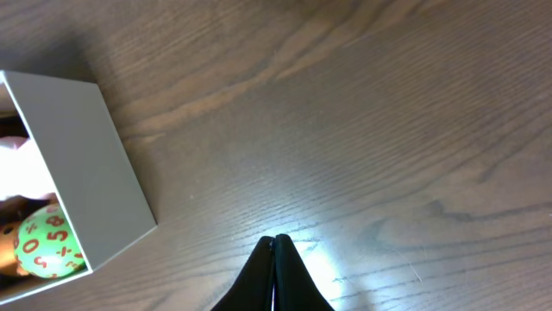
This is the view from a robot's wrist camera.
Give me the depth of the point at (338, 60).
28.3cm

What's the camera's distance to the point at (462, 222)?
28.5cm

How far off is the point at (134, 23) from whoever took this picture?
31.1cm

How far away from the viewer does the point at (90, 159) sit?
27.8cm

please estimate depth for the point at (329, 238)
30.8cm

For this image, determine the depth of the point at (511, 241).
28.0cm

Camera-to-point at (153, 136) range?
32.4cm

